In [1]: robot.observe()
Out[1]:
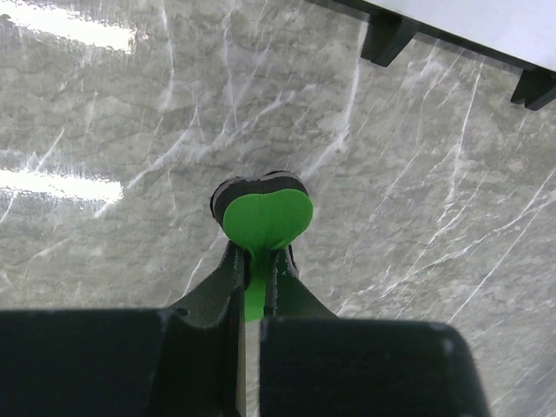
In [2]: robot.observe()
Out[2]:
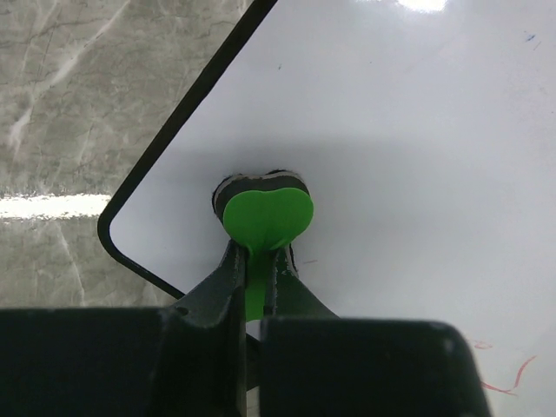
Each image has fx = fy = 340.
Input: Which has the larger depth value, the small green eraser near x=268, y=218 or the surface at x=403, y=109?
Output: My answer is the surface at x=403, y=109.
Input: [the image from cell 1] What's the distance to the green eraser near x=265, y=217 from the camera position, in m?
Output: That's 0.126 m.
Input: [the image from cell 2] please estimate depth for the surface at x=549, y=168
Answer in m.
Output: The surface at x=549, y=168 sits about 0.185 m away.
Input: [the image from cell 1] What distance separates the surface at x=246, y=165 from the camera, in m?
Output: Estimated at 0.236 m.
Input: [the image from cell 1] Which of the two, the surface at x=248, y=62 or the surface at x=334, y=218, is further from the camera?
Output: The surface at x=334, y=218 is further.
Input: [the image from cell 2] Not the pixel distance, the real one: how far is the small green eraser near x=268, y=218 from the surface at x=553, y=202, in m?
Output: Roughly 0.171 m.
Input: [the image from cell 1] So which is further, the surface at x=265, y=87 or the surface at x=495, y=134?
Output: The surface at x=495, y=134 is the more distant one.
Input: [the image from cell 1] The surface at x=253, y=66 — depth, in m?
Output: It's roughly 0.211 m from the lens.
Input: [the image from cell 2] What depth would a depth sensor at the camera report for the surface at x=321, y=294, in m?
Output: Depth: 0.196 m.
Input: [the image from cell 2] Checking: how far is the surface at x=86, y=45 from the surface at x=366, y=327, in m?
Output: Around 0.210 m.
